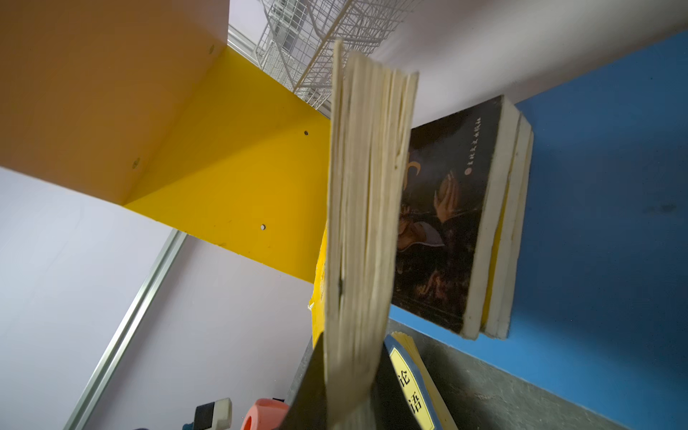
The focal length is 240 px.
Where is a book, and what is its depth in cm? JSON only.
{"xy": [457, 202], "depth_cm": 16.2}
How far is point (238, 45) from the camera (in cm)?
53.9
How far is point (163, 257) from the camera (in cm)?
51.5
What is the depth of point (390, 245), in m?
0.069
